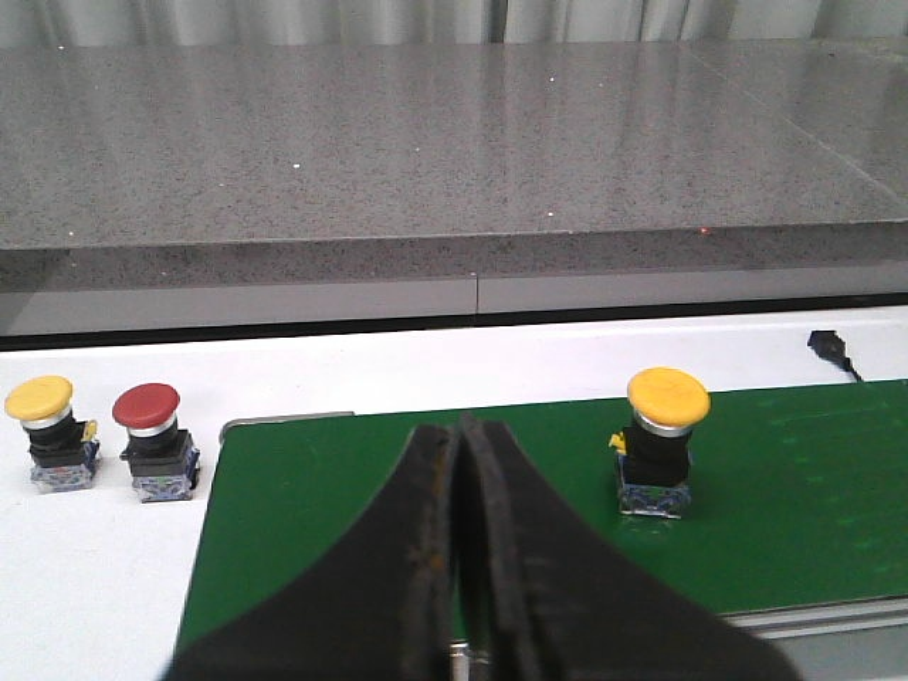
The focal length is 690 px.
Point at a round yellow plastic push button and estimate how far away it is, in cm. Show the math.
Pixel: (667, 396)
Opposite edges: (629, 397), (708, 397)
Span in the image = 708 - 629 = 79 px
Actual span ≈ 3.9 cm
Depth = focal length × actual span / span in the image = 690 × 3.9 / 79 = 34.1 cm
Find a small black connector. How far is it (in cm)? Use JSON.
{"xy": [825, 344], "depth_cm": 58.8}
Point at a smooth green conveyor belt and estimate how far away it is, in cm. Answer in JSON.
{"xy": [796, 521], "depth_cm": 36.4}
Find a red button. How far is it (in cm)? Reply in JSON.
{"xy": [146, 405], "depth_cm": 42.8}
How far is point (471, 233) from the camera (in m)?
0.572
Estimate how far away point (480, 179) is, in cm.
66.2
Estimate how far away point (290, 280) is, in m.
0.584
